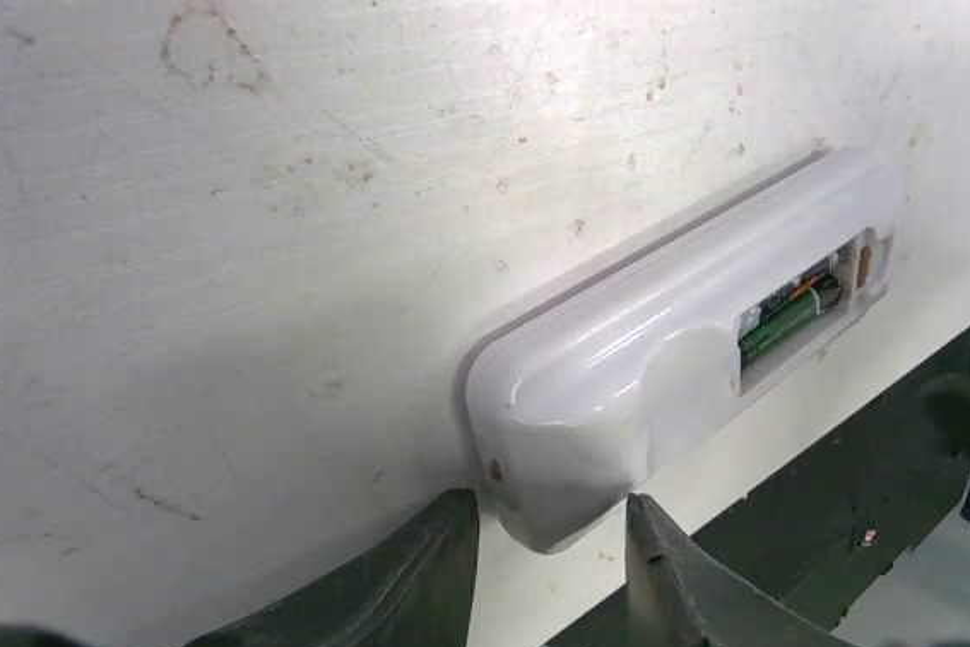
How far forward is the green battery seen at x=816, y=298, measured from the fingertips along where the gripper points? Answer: 5.9 centimetres
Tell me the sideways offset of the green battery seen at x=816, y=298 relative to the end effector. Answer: Right 6.5 centimetres
